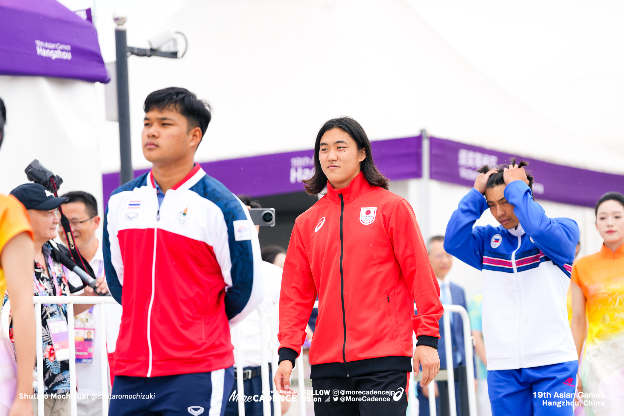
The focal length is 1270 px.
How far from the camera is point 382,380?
210 inches

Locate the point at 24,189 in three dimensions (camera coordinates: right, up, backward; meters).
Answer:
(-1.69, 0.11, -7.43)

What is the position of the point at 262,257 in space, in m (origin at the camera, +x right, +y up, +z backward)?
(-0.44, -0.45, -11.33)

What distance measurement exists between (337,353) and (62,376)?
280cm

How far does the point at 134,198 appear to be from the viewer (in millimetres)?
5211

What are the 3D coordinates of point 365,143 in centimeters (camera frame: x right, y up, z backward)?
(26, 32, -617)

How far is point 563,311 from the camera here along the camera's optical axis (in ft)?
22.5

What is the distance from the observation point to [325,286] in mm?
5852

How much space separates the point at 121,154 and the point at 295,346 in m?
4.68

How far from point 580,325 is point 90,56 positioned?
5146mm

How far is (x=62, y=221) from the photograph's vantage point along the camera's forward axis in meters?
8.36

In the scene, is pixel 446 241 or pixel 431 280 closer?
pixel 431 280

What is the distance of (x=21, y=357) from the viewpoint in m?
3.86

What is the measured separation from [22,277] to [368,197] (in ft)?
7.94

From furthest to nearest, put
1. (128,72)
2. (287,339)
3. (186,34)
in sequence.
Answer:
(186,34)
(128,72)
(287,339)

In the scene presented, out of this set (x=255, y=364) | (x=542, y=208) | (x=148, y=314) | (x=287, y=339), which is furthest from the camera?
(x=255, y=364)

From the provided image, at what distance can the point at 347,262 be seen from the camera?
225 inches

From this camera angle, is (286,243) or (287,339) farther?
(286,243)

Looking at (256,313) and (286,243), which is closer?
(256,313)

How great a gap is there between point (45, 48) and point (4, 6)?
1.84ft

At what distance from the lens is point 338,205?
19.9 feet

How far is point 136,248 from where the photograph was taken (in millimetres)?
5016

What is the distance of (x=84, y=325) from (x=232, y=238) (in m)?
3.60
